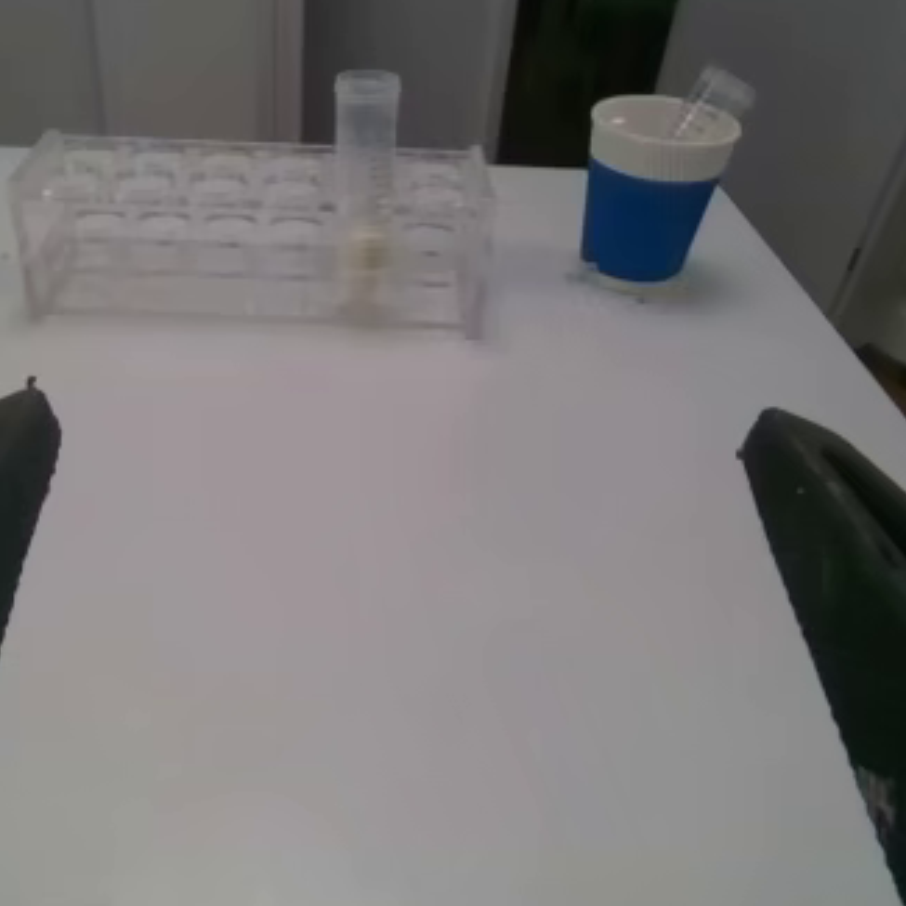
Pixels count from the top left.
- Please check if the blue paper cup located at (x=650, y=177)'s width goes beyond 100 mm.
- no
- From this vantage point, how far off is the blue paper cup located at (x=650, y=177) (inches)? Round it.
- Roughly 19 in from the viewpoint.
